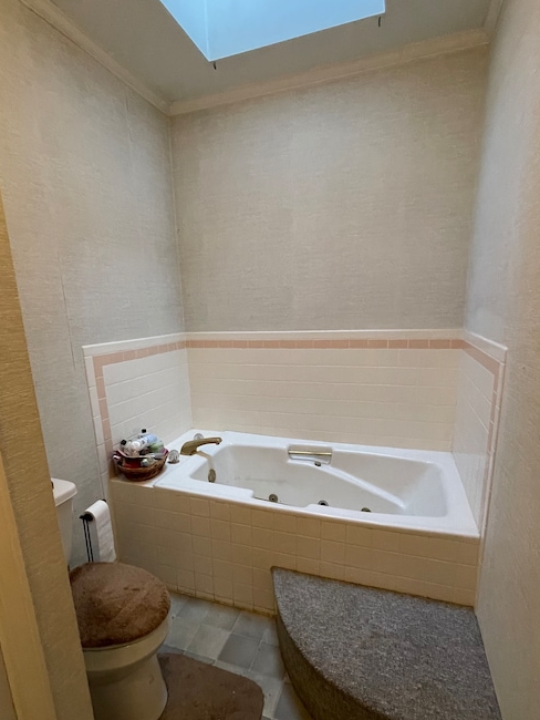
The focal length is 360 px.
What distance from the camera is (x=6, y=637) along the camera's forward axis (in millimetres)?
514

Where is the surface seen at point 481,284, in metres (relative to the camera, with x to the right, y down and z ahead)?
(0.85, -0.29, 1.52)

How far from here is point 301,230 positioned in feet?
6.83

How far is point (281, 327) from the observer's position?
85.4 inches

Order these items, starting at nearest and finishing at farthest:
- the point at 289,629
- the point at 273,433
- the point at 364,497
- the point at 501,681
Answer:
the point at 501,681
the point at 289,629
the point at 364,497
the point at 273,433

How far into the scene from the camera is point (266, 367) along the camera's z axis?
2.22 meters

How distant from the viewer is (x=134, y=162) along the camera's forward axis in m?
1.95

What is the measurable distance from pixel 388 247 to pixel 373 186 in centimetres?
31

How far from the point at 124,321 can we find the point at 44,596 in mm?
1425

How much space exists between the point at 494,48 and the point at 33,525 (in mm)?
2282

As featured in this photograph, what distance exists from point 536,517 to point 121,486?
5.34 feet

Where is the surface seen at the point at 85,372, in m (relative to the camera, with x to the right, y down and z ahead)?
(-0.82, 0.07, 1.60)

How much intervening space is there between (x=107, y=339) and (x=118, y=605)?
3.72ft

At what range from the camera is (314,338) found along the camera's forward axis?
2105 millimetres

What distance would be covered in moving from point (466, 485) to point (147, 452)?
1464 mm

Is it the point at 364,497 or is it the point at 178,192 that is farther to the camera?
the point at 178,192

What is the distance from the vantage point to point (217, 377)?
233 centimetres

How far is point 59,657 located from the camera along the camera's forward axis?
61 centimetres

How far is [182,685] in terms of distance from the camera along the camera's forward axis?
121 centimetres

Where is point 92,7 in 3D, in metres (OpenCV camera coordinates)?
(-0.67, -1.30, 1.50)

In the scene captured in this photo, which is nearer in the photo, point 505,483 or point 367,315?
point 505,483

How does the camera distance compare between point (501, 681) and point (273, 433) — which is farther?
point (273, 433)

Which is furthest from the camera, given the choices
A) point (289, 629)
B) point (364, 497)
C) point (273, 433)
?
point (273, 433)
